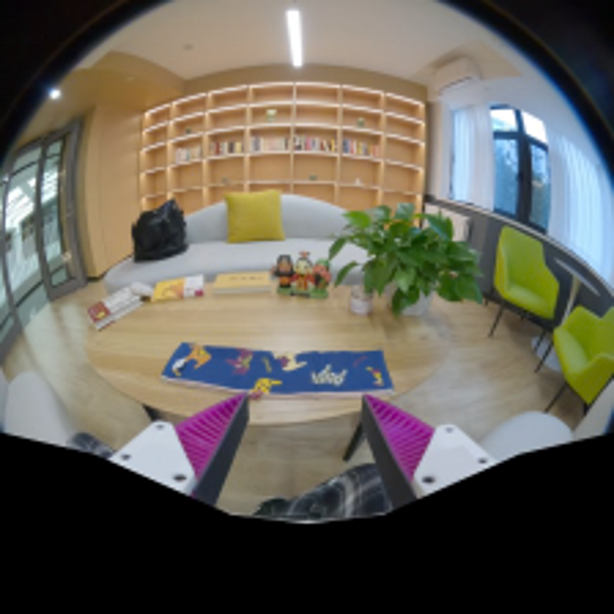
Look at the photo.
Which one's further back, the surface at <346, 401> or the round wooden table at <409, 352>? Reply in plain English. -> Probably the round wooden table at <409, 352>.
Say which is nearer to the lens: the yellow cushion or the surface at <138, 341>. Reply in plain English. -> The surface at <138, 341> is nearer.
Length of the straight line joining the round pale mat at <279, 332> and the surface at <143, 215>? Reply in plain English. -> This image doesn't seem to have a round pale mat in it.
